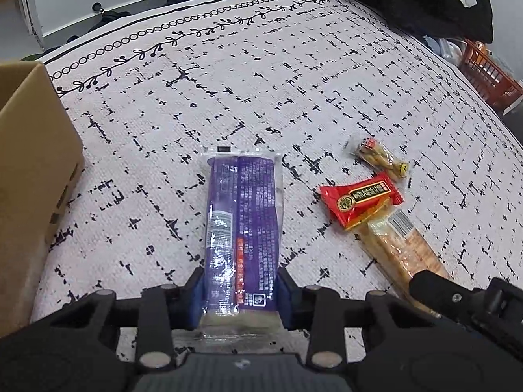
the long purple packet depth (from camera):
152 millimetres
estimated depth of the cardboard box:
96 millimetres
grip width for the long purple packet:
36 millimetres
